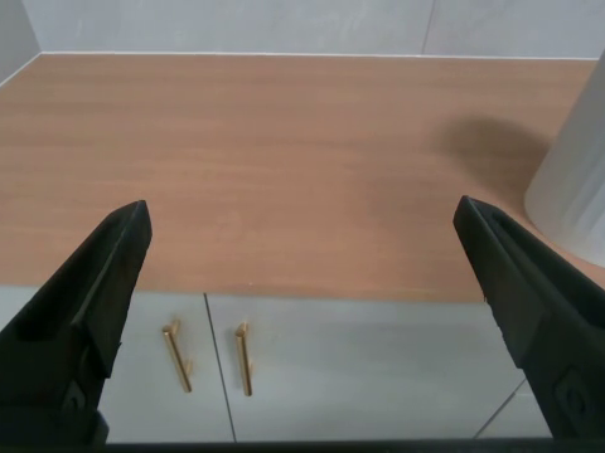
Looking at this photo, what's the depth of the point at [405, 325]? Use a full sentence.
The point at [405, 325] is at a depth of 48 cm.
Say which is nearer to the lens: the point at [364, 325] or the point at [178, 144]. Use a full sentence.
Looking at the point at [364, 325] and the point at [178, 144], what sits nearer the lens is the point at [364, 325].
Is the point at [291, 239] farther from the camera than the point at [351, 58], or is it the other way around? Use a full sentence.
Looking at the point at [291, 239] and the point at [351, 58], the one further back is the point at [351, 58].
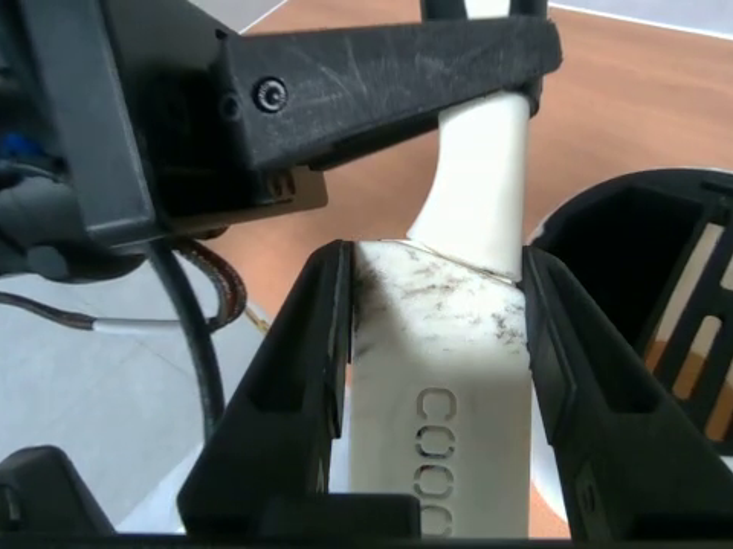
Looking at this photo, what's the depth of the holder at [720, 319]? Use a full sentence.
The holder at [720, 319] is at a depth of 20 cm.
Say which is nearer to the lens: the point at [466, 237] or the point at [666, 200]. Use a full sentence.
Looking at the point at [466, 237] and the point at [666, 200], what sits nearer the lens is the point at [466, 237].
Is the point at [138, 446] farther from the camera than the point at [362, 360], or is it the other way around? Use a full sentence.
Looking at the point at [138, 446] and the point at [362, 360], the one further back is the point at [138, 446].
